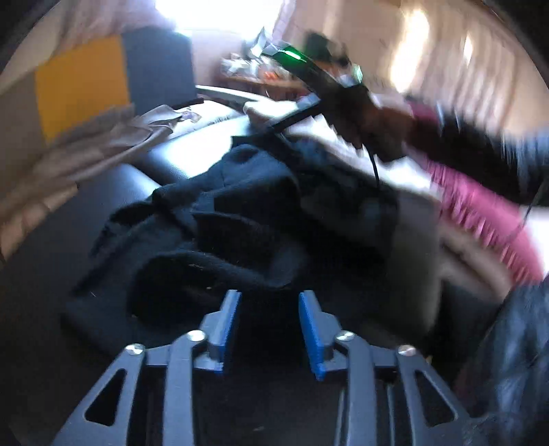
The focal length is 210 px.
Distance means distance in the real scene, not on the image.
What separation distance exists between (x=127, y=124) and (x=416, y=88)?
3296 millimetres

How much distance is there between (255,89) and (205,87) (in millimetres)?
411

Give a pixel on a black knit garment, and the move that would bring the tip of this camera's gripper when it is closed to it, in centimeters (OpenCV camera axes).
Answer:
(240, 213), offset (-2.6, -5.6, 5.4)

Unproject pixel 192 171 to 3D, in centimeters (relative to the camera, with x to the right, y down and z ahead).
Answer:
(-12.8, -10.9, 32.0)

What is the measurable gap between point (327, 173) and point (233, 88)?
1.334 m

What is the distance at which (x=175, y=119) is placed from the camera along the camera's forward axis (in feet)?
2.099

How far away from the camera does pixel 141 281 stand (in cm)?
13.9

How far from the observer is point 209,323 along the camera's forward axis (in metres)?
0.086

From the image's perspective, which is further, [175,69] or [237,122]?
[175,69]

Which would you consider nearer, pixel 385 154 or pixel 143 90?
pixel 385 154

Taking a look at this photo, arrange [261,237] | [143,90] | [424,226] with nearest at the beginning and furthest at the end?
[261,237] < [424,226] < [143,90]

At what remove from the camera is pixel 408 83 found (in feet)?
6.072

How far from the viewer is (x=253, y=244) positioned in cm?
18.0

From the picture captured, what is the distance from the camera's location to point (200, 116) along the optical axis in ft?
2.340

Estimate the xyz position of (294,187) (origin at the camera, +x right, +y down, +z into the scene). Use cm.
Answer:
(2.3, -4.9, 19.9)

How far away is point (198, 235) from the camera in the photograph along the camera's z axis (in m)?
0.183

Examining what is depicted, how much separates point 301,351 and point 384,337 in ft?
0.299

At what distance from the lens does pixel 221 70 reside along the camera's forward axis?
113.7 cm
